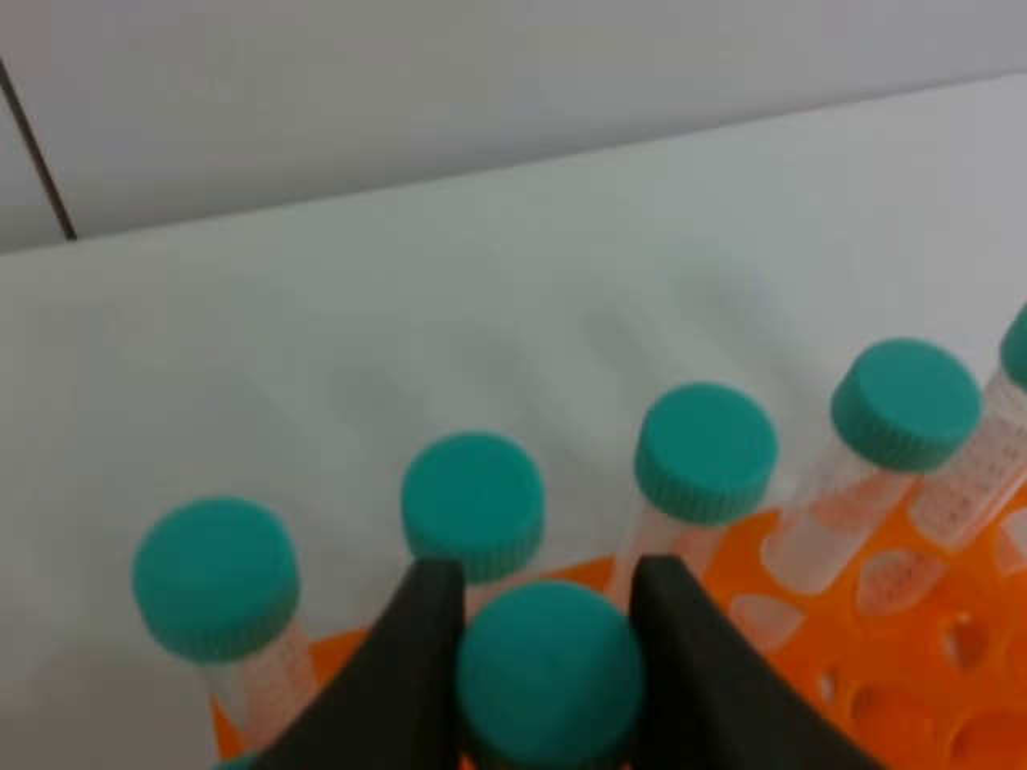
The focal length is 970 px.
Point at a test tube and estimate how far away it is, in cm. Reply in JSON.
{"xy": [549, 679], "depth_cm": 10.3}
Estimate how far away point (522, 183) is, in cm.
36.3
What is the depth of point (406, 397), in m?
0.297
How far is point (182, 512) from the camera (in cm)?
13.3
